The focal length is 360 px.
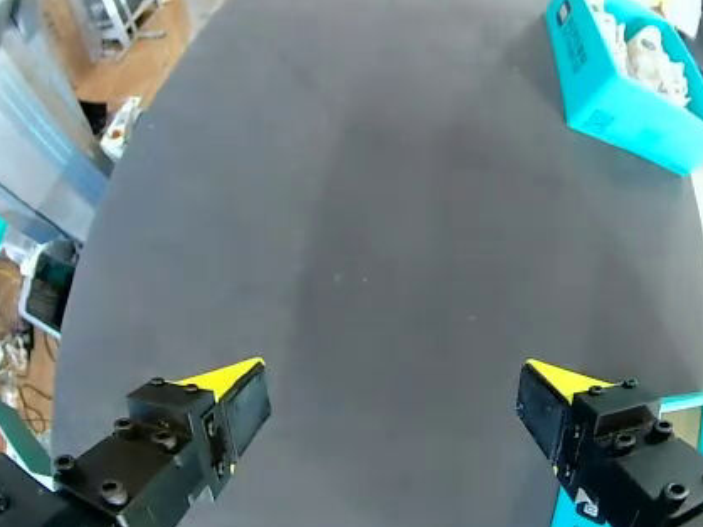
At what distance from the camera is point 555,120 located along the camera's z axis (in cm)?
45.4

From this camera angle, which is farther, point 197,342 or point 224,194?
point 224,194

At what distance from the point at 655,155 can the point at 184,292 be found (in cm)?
74.6

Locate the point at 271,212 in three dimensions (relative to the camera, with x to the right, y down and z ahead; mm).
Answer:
(-93, -57, 398)

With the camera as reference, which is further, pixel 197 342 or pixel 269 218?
pixel 269 218

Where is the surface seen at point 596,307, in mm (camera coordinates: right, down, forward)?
(309, 62, 373)

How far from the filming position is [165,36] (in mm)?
1499

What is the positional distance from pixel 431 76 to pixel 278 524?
2.026 feet

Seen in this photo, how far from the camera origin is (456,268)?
0.39 m

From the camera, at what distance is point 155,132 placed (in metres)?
0.43

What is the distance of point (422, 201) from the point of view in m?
0.41

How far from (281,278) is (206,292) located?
8.9 cm

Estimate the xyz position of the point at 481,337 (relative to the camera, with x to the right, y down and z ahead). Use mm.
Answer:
(141, 83, 364)

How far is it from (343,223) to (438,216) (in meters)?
0.11

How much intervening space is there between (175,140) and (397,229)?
12.80 inches

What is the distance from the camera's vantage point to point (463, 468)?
323 mm

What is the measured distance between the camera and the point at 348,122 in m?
0.44

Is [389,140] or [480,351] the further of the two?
[389,140]

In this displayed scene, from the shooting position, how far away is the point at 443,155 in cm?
42.6

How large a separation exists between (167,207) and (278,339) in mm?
215

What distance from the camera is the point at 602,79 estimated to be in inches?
13.79
